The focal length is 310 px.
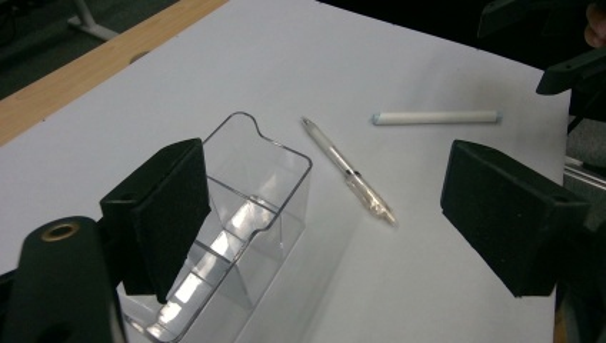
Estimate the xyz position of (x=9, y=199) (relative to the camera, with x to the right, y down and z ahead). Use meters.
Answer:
(-0.262, 0.025, 0.275)

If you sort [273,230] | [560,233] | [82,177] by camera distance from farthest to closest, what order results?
[82,177] → [273,230] → [560,233]

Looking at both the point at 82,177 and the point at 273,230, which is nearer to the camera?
the point at 273,230

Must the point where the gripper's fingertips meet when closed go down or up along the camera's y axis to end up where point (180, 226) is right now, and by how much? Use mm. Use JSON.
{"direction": "down", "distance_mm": 20}

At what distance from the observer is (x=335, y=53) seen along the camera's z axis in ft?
1.38

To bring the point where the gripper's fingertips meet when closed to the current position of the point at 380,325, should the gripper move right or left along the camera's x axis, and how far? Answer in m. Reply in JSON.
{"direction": "right", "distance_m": 0.052}

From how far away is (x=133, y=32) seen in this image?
46.8cm

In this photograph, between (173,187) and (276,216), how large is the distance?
4.00 inches

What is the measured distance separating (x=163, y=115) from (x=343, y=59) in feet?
0.78

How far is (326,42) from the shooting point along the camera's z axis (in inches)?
17.24

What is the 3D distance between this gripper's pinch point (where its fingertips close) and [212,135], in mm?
109

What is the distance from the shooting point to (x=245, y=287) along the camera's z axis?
180 millimetres

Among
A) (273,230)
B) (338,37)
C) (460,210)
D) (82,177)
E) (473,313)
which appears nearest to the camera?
(460,210)

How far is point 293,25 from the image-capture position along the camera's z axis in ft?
1.52

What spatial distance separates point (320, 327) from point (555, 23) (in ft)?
1.00

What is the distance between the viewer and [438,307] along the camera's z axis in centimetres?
23.4

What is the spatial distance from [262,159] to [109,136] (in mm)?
199

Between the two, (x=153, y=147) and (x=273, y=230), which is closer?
(x=273, y=230)

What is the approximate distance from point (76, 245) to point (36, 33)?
210.8 cm

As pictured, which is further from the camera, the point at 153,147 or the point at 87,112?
the point at 87,112

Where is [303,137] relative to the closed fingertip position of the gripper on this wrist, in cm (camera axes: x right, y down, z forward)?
(-0.4, -3.1, 22.4)

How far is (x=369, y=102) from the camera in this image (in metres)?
0.37

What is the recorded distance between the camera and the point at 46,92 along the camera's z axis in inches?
15.06

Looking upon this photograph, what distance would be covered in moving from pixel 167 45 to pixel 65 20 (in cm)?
174.3

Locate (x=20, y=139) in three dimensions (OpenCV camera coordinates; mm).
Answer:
(-289, -33, 316)

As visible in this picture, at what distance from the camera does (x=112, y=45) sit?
447 mm

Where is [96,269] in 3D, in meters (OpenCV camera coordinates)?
(-0.038, 0.018, 0.057)
